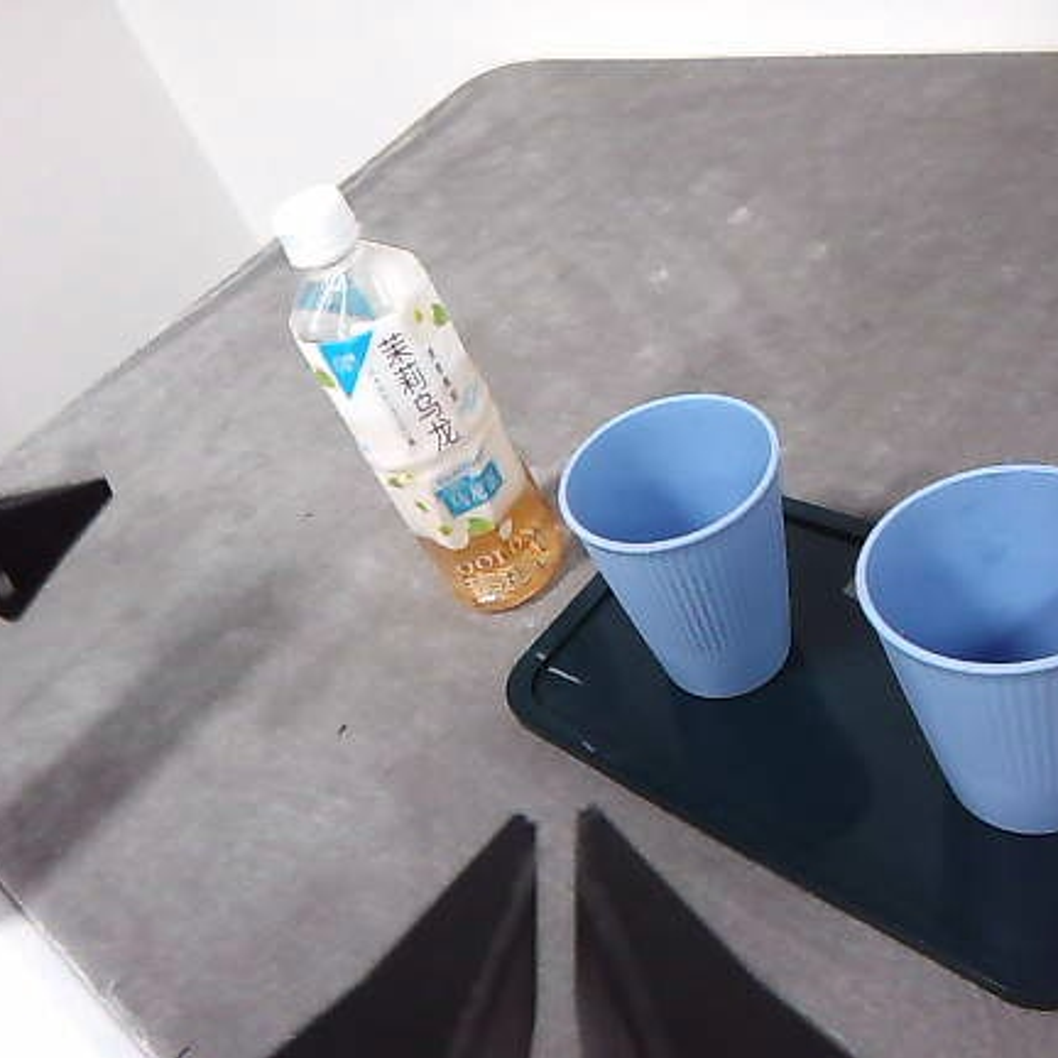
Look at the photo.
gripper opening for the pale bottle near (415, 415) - 5.9 cm
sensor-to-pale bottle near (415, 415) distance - 44.5 cm
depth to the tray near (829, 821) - 40.2 cm
